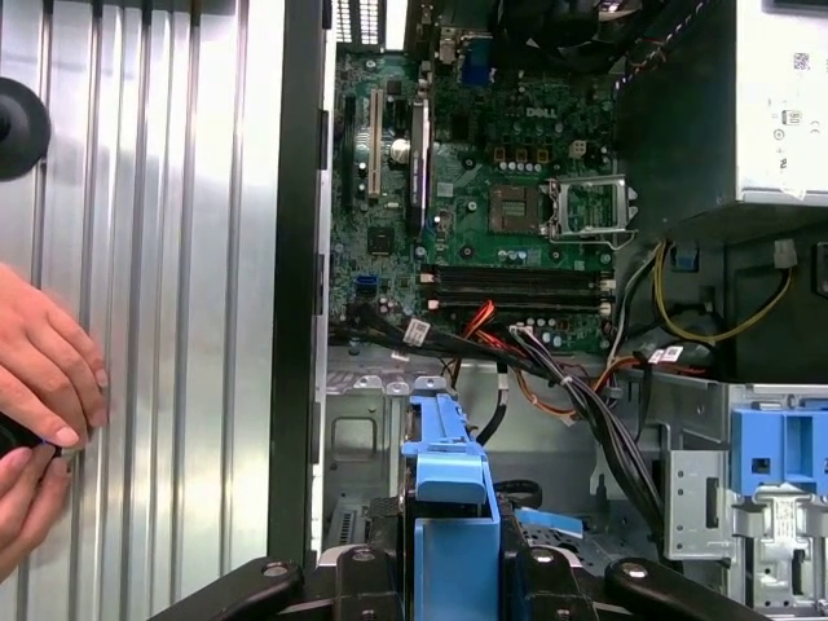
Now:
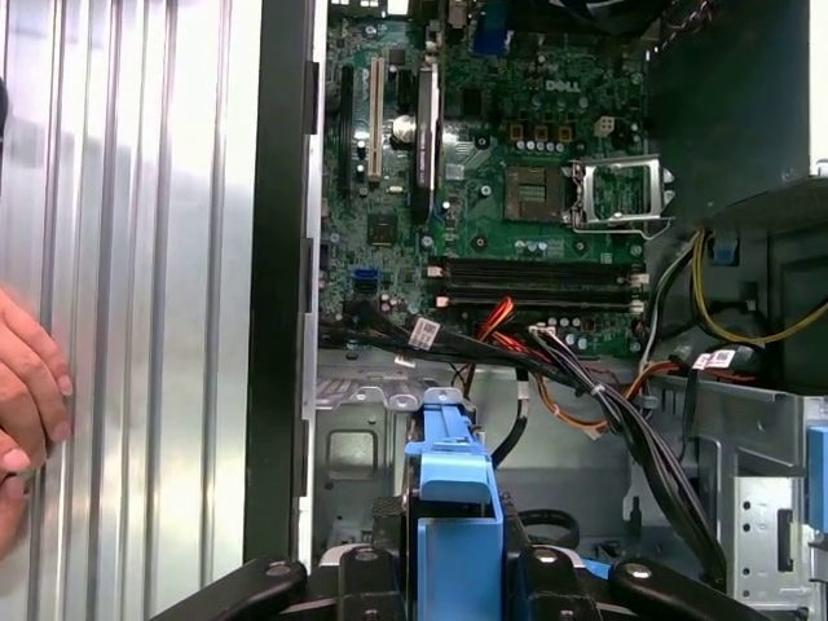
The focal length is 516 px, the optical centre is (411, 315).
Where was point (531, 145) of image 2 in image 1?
[512, 166]
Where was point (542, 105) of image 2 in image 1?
[523, 130]
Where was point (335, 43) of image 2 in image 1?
[339, 75]
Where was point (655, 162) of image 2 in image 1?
[621, 181]
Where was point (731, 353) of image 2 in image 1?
[680, 349]
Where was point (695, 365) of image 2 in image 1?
[650, 359]
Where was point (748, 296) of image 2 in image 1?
[706, 299]
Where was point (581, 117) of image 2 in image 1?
[557, 140]
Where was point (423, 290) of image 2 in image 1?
[417, 294]
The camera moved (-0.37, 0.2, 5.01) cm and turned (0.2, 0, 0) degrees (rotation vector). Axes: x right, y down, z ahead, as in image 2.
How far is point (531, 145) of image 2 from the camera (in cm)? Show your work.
Same point in image 1: (512, 166)
Lens distortion: small
With the camera's turn undone = (512, 166) rotated by (-0.2, 0, 0) degrees = (512, 168)
Parallax in y = 168 - 145 = 23 px
Pixels from centre = 168 - 315 = -147 px
Depth = (focal length * move down - pixels from centre * move ahead) / parallax = (516 * 0.2 - (-147) * 5.01) / 23 = (103.2 - (-736.47)) / 23 = 839.67 / 23 = 36.5 cm
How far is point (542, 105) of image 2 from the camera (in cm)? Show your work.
Same point in image 1: (523, 130)
Lens distortion: small
With the camera's turn undone = (523, 130) rotated by (-0.2, 0, 0) degrees = (523, 132)
Parallax in y = 132 - 105 = 27 px
Pixels from centre = 132 - 315 = -183 px
Depth = (focal length * move down - pixels from centre * move ahead) / parallax = (516 * 0.2 - (-183) * 5.01) / 27 = (103.2 - (-916.83)) / 27 = 1020.03 / 27 = 37.8 cm
